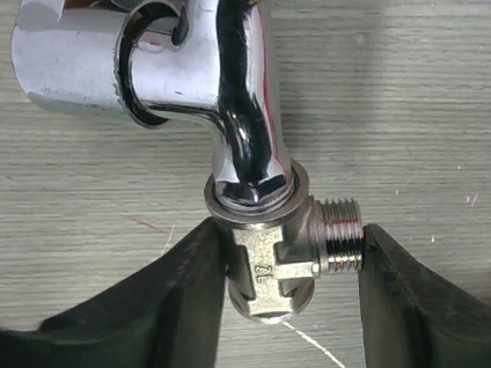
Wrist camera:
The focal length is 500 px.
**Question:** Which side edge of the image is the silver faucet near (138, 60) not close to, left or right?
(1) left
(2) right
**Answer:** (2)

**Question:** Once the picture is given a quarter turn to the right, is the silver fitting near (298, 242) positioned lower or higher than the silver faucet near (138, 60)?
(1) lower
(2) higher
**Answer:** (1)

